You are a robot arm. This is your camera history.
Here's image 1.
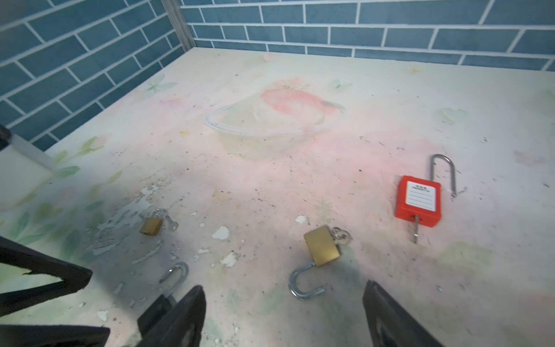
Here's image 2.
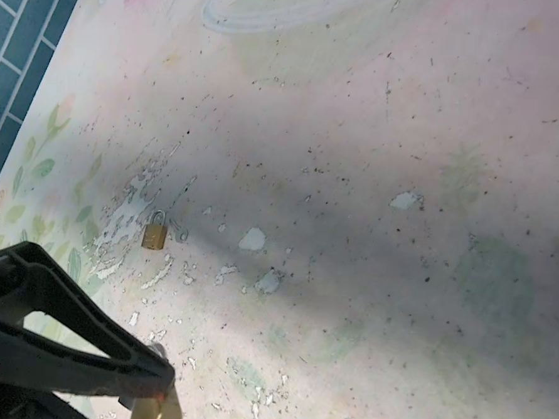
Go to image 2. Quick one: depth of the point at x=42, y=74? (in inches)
26.4 in
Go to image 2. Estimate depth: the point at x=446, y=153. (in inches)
11.2 in
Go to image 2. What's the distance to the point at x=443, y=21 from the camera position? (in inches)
12.7 in
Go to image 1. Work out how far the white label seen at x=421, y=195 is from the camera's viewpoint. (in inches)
8.4 in
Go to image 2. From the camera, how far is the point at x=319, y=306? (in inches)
11.0 in
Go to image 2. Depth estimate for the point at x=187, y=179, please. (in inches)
14.9 in
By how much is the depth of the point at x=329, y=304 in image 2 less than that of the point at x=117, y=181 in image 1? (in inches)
2.1 in
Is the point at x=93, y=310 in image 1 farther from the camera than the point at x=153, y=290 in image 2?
no
